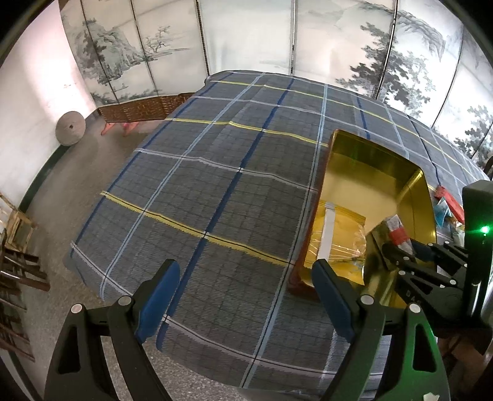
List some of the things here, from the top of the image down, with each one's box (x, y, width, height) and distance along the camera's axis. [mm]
- plaid tablecloth: [65, 71, 420, 319]; 256 mm
- gold rectangular tray: [298, 130, 138, 176]; 259 mm
- yellow snack package: [304, 202, 62, 83]; 188 mm

